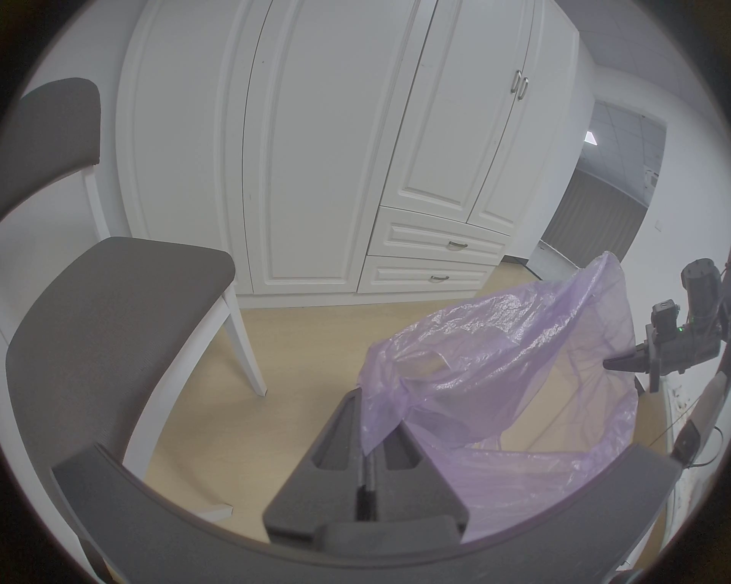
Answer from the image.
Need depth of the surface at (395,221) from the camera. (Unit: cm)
Approximately 63.9 centimetres.
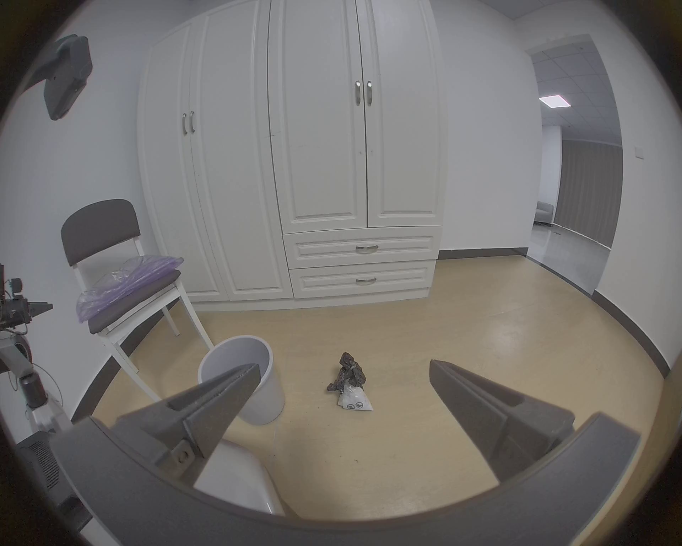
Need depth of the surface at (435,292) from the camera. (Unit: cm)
Approximately 112.8 centimetres.
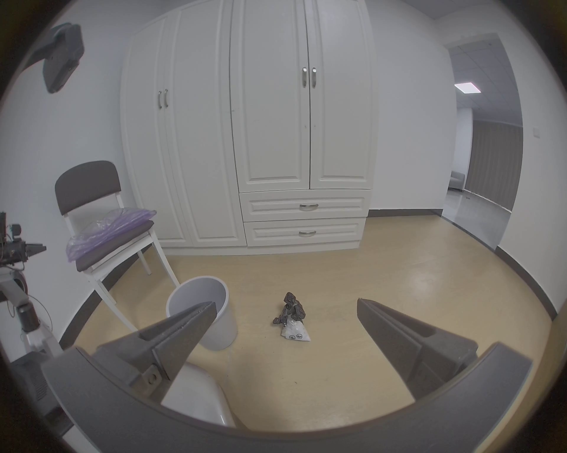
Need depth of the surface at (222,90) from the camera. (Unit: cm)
Approximately 58.2 centimetres.
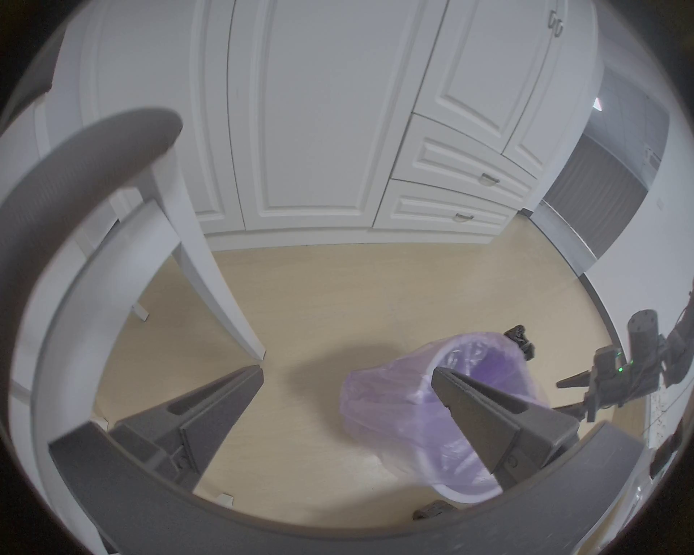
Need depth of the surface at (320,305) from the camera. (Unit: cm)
Approximately 50.0 centimetres.
